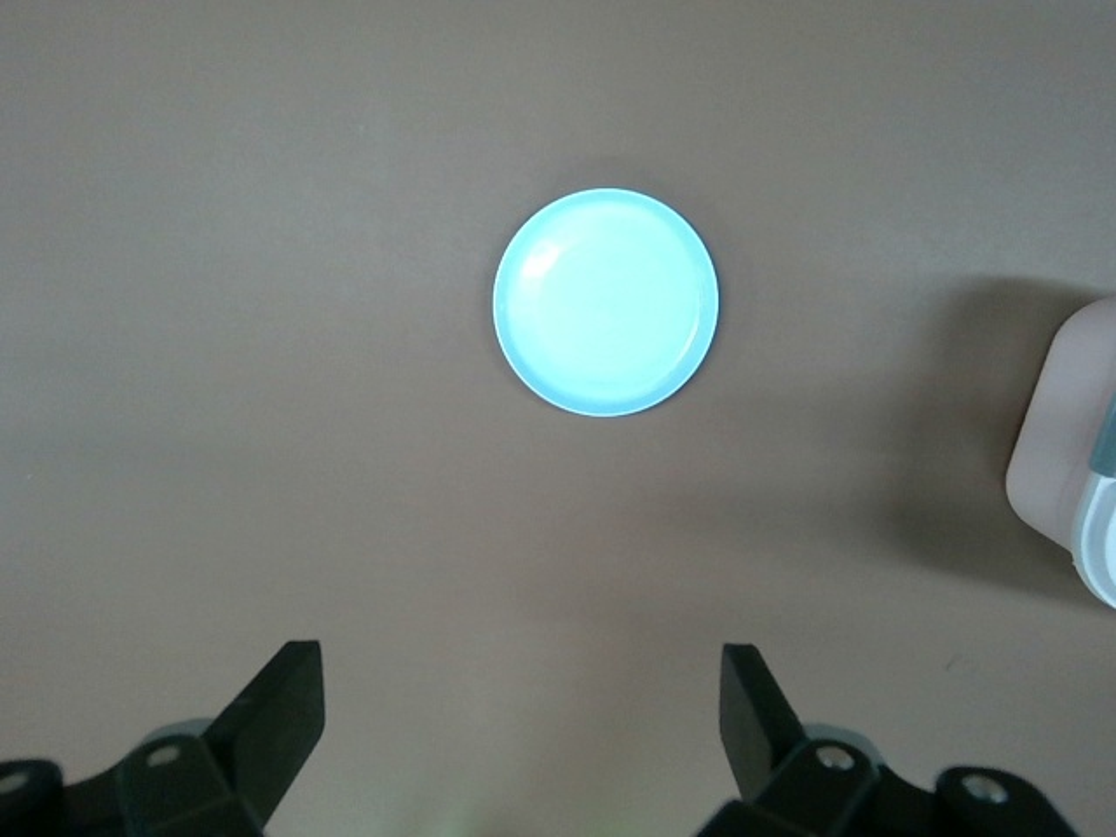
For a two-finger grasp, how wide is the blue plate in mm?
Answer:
184
